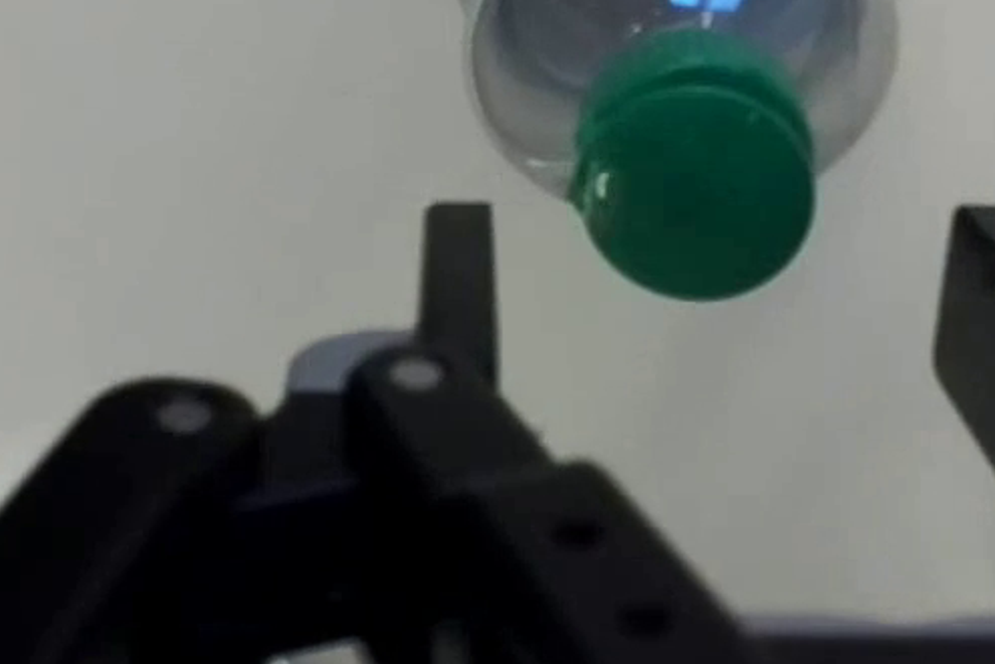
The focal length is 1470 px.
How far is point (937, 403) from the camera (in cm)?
46.4
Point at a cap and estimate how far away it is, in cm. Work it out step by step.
Location: (698, 188)
Endpoints: (573, 164), (813, 164)
Size in the image = 813 - 573 = 240 px
Real size ≈ 2.8 cm
Depth = focal length · real size / size in the image = 1470 · 2.8 / 240 = 17.1 cm
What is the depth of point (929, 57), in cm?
41.6
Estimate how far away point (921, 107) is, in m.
0.42
